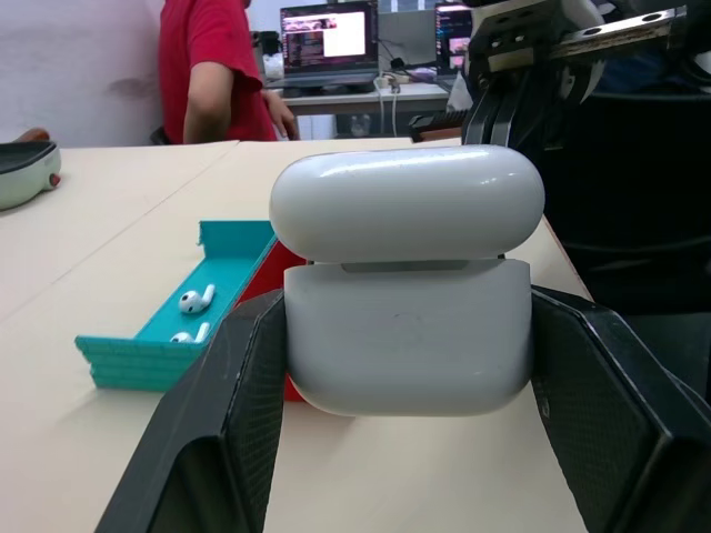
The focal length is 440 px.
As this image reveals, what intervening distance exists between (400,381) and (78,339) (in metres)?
0.23

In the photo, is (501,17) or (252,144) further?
(252,144)

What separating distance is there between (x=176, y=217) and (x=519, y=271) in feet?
1.54

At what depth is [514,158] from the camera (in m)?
0.08

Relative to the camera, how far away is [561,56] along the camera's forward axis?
18.0cm

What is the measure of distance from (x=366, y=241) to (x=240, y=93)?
99.3 centimetres

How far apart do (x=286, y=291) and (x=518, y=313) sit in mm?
47

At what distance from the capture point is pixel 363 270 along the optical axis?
88 mm

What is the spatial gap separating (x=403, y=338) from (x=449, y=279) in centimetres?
1.4

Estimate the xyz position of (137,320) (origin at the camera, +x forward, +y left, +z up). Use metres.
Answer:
(0.316, 0.156, -0.036)

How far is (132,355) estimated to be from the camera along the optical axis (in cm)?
23.9

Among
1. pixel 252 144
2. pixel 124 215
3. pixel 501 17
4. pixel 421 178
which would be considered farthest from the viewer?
pixel 252 144

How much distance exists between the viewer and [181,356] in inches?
9.09

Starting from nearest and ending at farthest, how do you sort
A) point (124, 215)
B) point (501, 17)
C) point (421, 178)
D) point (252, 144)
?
point (421, 178), point (501, 17), point (124, 215), point (252, 144)

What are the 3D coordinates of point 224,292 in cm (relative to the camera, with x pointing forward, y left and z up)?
(33.6, 9.8, -1.7)

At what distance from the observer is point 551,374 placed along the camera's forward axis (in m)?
0.08

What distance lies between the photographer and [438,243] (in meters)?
0.08

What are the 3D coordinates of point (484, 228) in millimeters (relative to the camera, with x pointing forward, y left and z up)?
(78, -24, 8)

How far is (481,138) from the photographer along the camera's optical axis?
182 mm

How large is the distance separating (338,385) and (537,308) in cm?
4.3

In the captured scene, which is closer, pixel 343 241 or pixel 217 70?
pixel 343 241

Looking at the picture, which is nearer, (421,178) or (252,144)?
(421,178)

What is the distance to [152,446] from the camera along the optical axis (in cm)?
5.9
